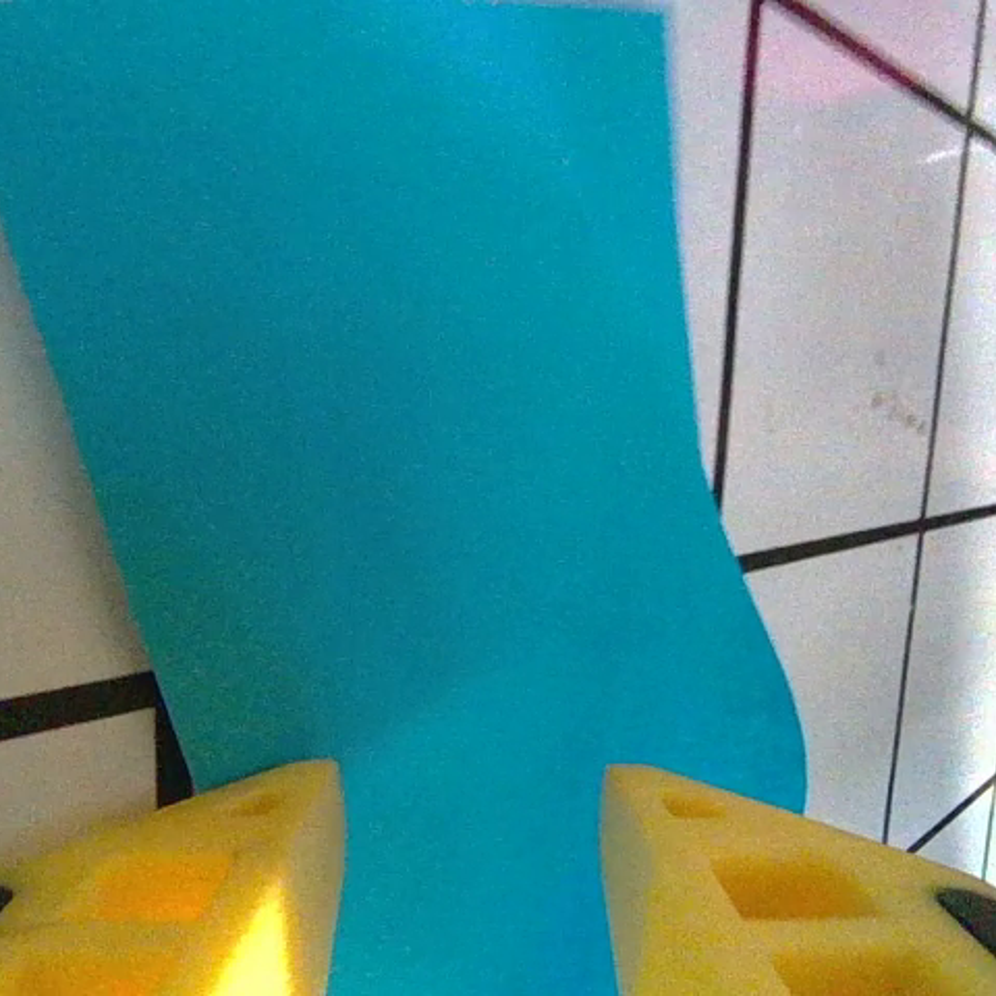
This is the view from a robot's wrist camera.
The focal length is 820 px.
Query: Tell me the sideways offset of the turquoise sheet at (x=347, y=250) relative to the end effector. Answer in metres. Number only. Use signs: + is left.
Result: 0.014
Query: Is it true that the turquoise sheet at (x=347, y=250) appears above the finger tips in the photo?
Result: yes
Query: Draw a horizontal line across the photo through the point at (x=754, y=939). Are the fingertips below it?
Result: no
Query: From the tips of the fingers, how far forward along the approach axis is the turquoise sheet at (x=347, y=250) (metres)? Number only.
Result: 0.024
